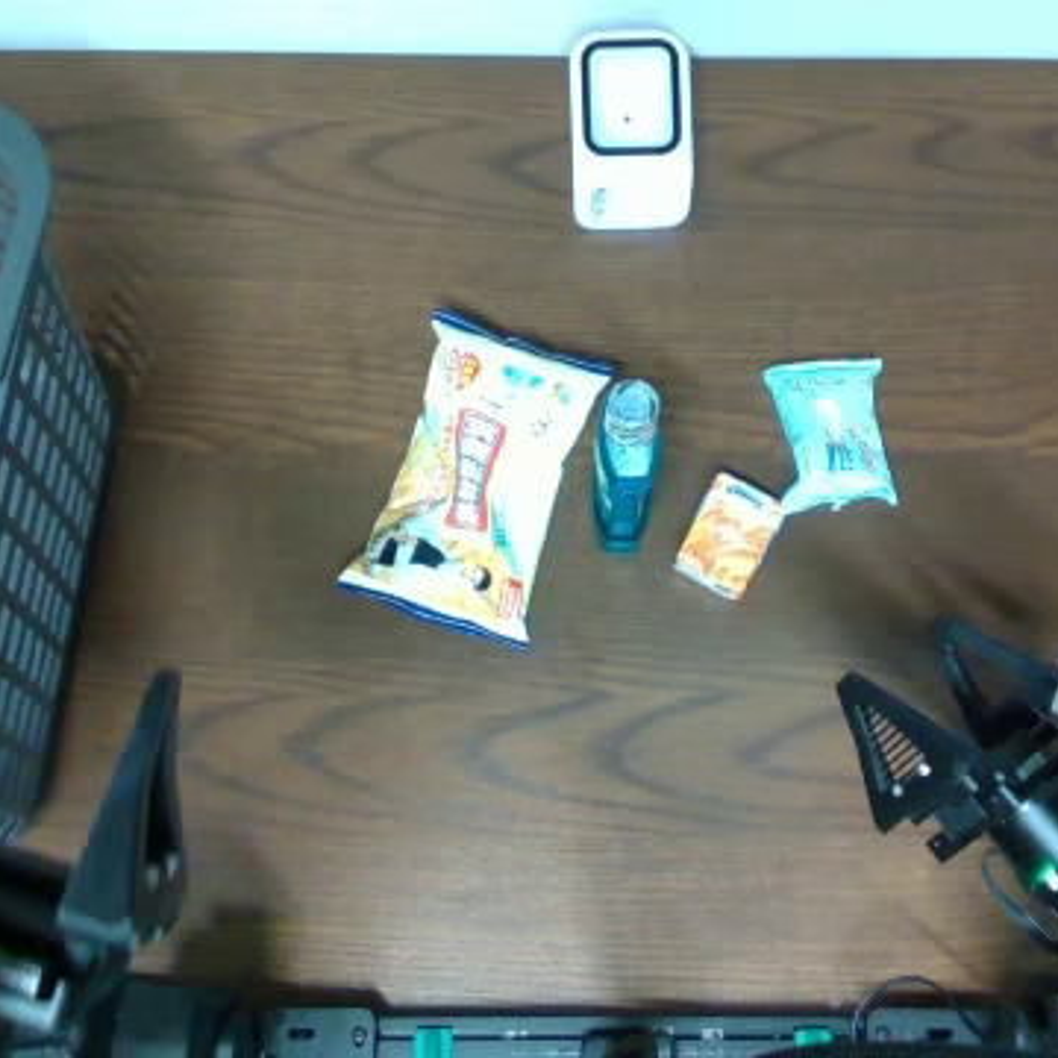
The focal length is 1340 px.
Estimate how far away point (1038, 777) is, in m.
0.665
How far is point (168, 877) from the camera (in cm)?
43.1
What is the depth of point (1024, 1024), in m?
0.707
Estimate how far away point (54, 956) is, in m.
0.413
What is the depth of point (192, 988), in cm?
70.8
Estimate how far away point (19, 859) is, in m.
0.431
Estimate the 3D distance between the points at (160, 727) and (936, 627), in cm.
49.3
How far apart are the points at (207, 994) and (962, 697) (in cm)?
44.6
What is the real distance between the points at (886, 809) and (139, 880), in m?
0.411
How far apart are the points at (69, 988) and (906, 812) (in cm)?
42.4
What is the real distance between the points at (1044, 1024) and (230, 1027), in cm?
42.8
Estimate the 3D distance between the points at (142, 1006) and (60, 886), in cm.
30.5
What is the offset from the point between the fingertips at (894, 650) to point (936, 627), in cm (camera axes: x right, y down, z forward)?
3.2, -1.0, 3.3
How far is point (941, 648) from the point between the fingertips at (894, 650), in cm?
4.9
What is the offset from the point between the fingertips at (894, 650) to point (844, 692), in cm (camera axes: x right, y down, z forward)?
-3.5, 1.8, -3.5
